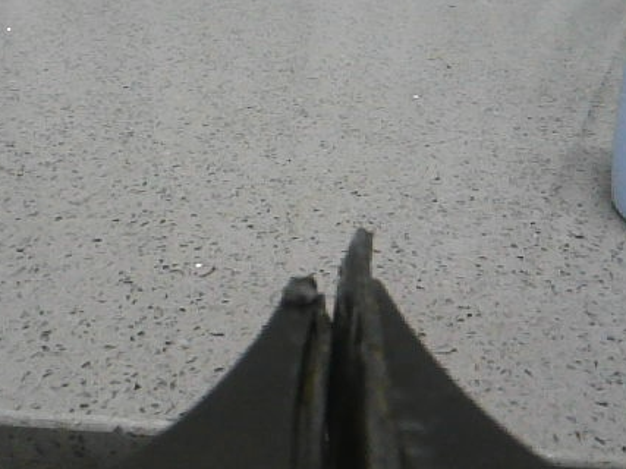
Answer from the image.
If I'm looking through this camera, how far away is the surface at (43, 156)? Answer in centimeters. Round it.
31
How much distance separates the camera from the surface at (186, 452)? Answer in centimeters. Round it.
7
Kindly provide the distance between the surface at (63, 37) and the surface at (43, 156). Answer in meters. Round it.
0.16
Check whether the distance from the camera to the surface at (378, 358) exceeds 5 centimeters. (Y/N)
Y
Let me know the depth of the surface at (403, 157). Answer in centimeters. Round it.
33
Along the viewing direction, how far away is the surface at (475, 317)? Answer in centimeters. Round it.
24
